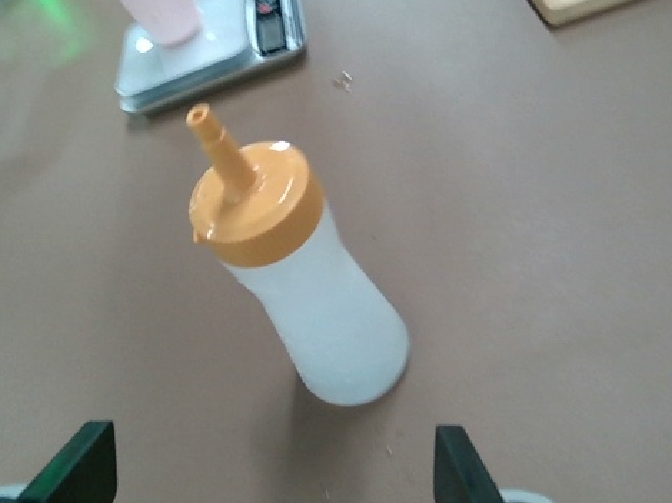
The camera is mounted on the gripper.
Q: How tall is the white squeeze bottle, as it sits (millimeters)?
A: roughly 186 mm
